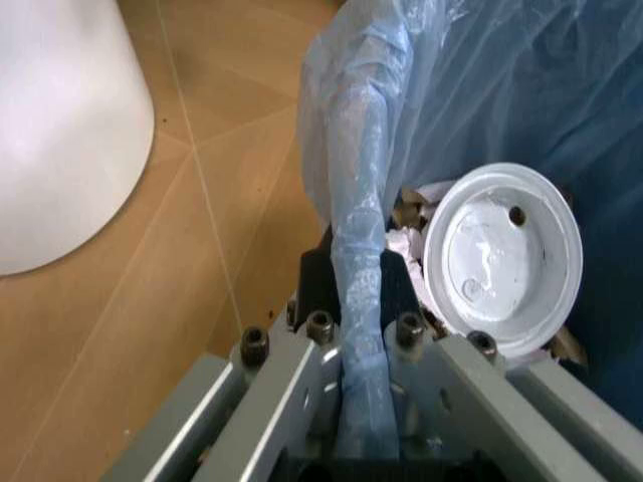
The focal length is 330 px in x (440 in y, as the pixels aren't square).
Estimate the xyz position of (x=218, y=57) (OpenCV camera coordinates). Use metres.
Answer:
(-0.185, -0.255, 0.599)

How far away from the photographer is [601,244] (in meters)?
0.198

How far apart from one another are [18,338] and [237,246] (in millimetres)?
285

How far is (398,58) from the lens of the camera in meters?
0.101

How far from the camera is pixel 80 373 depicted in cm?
40.1

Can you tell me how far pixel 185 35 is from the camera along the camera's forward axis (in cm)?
61.5

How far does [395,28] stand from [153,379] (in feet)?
1.374

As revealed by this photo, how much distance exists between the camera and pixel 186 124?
0.543m

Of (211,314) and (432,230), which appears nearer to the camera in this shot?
(432,230)

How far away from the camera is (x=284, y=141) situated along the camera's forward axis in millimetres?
540

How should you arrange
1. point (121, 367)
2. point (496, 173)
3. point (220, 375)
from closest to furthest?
point (220, 375) → point (496, 173) → point (121, 367)

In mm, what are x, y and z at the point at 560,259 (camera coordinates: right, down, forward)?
(142, 8, 189)

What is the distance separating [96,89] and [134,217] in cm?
14.7

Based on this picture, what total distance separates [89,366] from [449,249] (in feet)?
1.424

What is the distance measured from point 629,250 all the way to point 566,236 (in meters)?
0.036

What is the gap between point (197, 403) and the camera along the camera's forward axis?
2.81 inches

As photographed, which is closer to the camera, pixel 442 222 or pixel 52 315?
pixel 442 222

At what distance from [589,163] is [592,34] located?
58 millimetres

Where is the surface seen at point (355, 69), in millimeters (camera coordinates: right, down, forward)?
(11, -39, 99)

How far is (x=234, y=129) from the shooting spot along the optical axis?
0.544 metres

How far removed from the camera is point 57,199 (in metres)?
0.386

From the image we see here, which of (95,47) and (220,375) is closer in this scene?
(220,375)

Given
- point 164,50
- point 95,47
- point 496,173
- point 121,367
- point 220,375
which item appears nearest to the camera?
point 220,375
